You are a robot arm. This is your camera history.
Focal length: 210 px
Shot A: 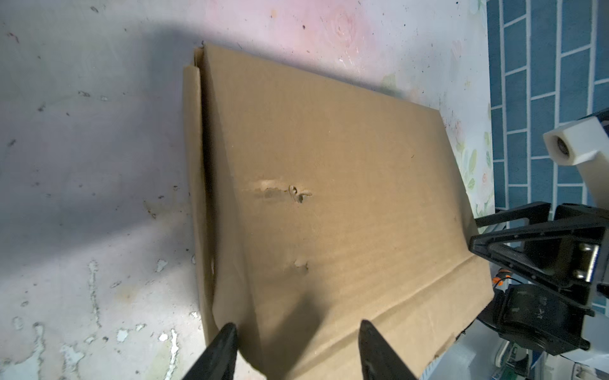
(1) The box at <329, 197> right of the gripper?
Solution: Yes.
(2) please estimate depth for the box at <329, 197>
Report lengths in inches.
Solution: 5.0 inches.
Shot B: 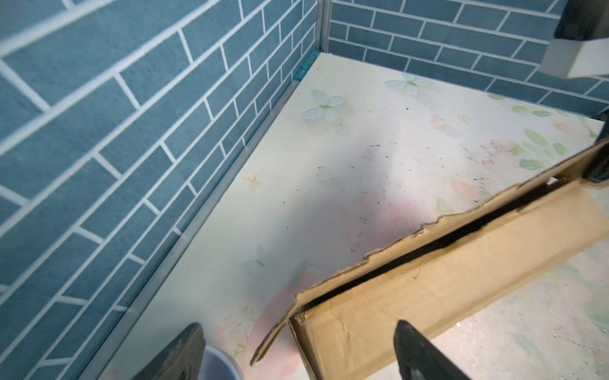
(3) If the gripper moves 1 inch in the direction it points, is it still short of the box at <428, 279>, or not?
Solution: Yes.
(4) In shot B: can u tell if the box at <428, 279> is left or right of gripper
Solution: Right.
